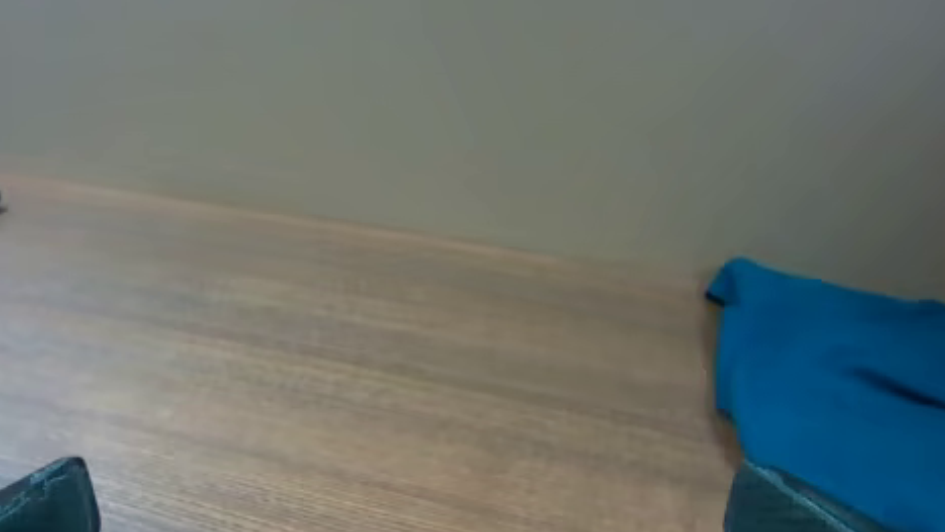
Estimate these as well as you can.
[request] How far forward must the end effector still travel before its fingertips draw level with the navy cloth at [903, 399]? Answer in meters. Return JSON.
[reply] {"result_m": 0.261}
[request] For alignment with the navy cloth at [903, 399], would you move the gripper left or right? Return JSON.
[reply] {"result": "right"}
